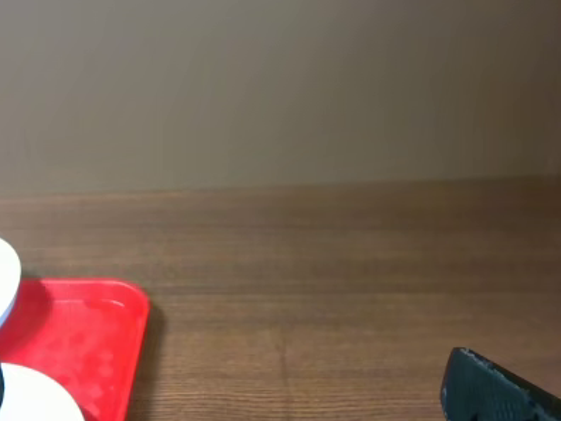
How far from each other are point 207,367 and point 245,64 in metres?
0.369

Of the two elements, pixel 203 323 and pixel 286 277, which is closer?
pixel 203 323

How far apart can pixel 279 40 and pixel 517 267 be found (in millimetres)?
354

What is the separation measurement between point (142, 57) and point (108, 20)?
56 mm

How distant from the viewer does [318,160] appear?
63.3 cm

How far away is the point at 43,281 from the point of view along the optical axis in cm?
39.1

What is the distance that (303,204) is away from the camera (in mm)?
585

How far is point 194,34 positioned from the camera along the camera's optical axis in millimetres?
532

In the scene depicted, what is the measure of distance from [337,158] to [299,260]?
21.2 centimetres

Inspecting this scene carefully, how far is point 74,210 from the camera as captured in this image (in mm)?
554

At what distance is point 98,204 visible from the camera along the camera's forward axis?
1.865 ft

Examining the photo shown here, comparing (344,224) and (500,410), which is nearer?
(500,410)

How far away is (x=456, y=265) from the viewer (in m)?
0.473

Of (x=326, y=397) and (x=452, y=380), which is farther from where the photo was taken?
(x=326, y=397)

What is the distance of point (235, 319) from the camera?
1.266 ft

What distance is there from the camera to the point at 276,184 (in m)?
0.638

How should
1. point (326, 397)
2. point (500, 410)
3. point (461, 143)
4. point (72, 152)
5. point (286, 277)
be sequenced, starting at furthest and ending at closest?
1. point (461, 143)
2. point (72, 152)
3. point (286, 277)
4. point (326, 397)
5. point (500, 410)

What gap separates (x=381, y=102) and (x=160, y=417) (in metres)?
0.467

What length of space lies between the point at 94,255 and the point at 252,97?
274 mm

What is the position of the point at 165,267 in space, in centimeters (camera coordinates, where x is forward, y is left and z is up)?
(44.8, 11.5, -5.6)

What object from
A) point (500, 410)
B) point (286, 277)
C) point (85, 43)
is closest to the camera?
point (500, 410)

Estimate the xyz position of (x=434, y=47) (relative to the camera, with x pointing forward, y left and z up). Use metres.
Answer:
(0.588, -0.188, 0.201)

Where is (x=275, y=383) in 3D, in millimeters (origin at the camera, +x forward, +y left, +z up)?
(326, 4, -121)
